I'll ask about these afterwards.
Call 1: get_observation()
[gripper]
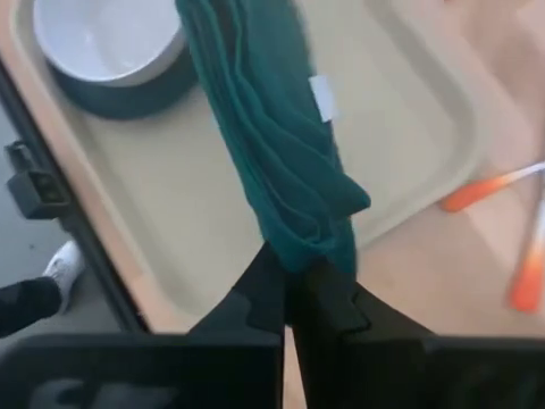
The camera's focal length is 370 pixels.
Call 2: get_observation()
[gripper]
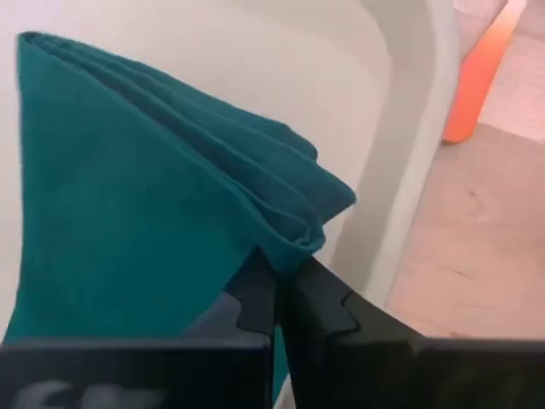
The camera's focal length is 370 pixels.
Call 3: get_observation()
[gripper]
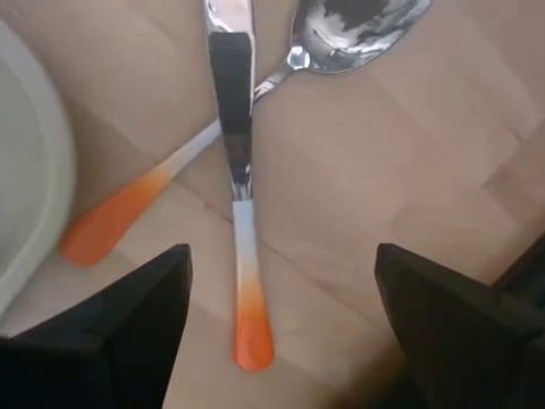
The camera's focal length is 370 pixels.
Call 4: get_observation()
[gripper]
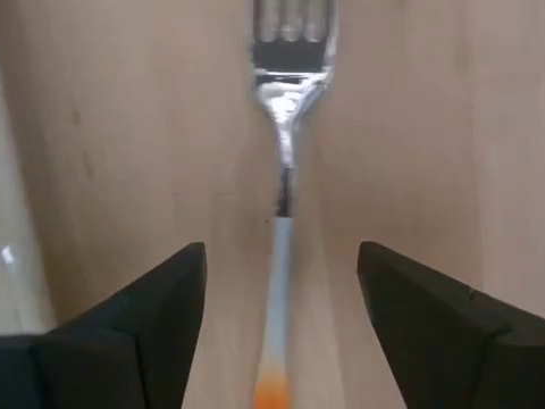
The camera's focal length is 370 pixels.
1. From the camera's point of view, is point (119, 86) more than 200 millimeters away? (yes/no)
no
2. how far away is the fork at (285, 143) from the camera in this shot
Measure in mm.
124 millimeters
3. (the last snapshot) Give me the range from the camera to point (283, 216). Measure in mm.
127 millimeters
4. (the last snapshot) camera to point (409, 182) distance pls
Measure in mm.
127 millimeters
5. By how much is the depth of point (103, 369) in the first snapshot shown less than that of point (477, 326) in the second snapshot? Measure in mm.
137 millimeters
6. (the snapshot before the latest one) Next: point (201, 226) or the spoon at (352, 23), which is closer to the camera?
the spoon at (352, 23)
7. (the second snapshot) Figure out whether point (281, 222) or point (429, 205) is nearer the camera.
point (281, 222)
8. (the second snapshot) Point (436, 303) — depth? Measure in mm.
170 millimeters
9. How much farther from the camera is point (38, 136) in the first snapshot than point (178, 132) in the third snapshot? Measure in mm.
240 millimeters
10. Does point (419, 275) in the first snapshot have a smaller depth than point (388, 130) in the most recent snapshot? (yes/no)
no
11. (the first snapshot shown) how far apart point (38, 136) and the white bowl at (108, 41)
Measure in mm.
142 millimeters
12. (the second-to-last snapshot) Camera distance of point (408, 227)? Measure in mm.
204 millimeters
